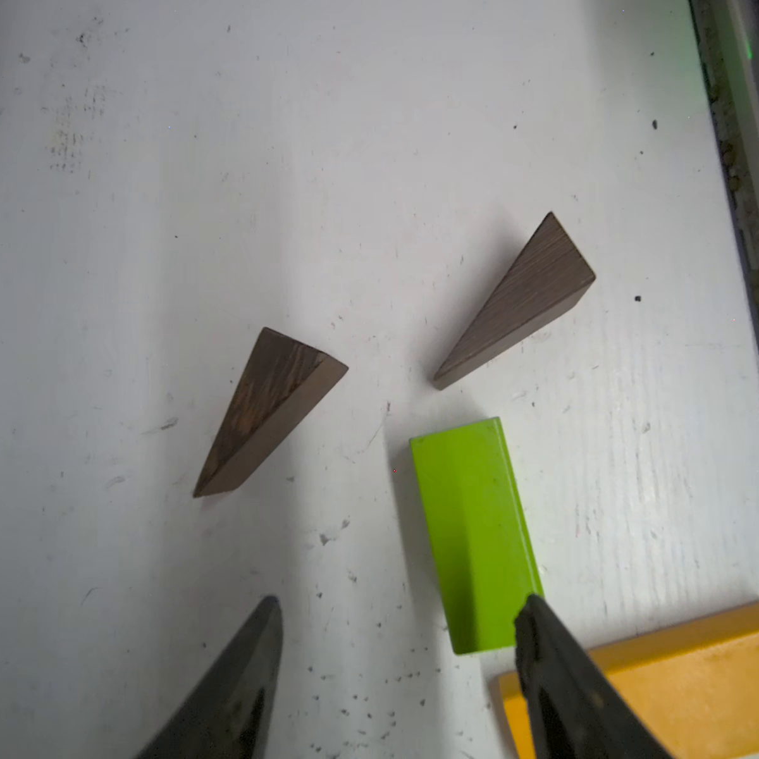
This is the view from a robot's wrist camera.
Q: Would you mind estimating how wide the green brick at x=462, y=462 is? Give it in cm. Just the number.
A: 2.9
